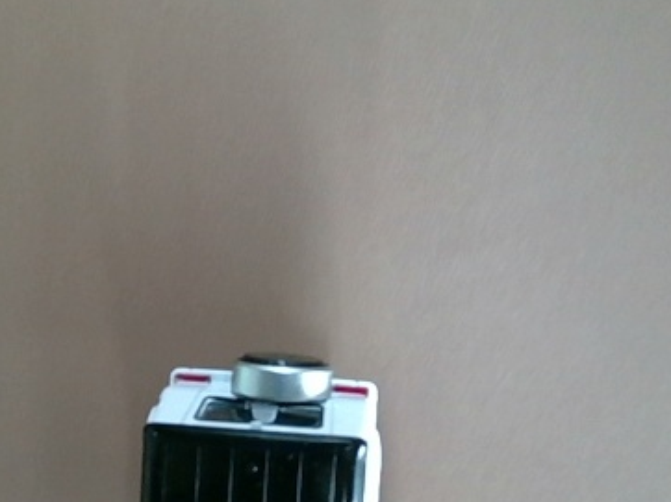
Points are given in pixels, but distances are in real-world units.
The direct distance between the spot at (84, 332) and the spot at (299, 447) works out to 4 in.
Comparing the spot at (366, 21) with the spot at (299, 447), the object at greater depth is the spot at (366, 21).
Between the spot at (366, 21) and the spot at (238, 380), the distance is 4 in.
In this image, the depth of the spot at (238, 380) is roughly 6 in.
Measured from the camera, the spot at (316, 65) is 8 in away.
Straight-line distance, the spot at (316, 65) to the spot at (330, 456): 5 in.
